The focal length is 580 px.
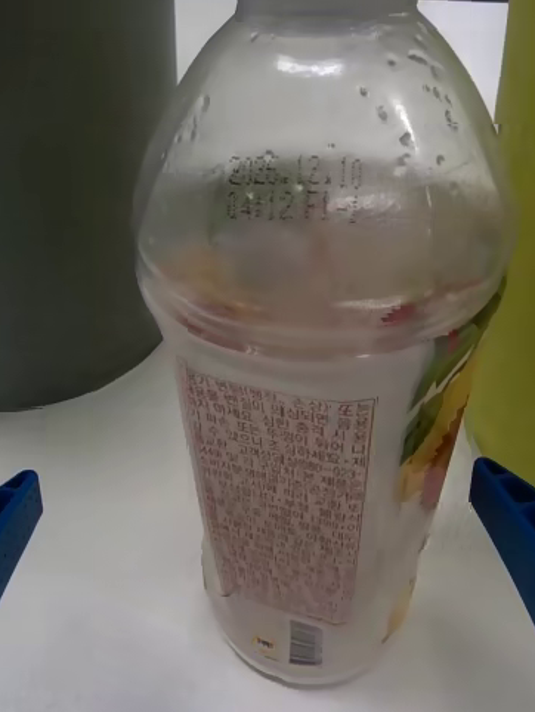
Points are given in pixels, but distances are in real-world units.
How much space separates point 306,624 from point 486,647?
0.242 ft

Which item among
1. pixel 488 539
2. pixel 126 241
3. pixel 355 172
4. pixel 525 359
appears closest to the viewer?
pixel 355 172

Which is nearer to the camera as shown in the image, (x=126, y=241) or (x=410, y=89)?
(x=410, y=89)

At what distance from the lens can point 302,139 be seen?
0.251ft

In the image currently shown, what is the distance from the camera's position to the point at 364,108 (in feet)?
0.250

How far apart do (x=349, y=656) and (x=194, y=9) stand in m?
0.822

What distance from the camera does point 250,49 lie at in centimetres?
7.8

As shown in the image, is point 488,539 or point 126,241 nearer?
point 488,539

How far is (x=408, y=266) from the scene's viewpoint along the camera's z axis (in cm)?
8.2

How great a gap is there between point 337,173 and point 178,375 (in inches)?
1.94

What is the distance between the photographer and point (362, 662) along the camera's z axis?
6.96 inches

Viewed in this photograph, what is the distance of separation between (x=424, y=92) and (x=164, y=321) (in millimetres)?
54

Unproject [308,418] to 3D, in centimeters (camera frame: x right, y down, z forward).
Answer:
(0.7, 1.0, 9.7)

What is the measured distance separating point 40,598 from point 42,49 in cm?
18.2

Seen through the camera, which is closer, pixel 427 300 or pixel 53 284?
pixel 427 300

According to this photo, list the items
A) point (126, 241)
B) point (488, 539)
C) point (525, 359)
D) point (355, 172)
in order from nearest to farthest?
1. point (355, 172)
2. point (525, 359)
3. point (488, 539)
4. point (126, 241)

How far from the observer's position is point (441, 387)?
0.100 m

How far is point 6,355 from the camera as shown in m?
0.241

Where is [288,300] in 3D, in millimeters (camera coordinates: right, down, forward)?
(3, -8, 83)

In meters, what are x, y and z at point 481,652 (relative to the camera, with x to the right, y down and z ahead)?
(0.067, 0.093, 0.190)

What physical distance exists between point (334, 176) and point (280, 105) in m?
0.012

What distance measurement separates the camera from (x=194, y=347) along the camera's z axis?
0.312 feet

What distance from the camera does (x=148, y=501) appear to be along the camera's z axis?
23.3 cm
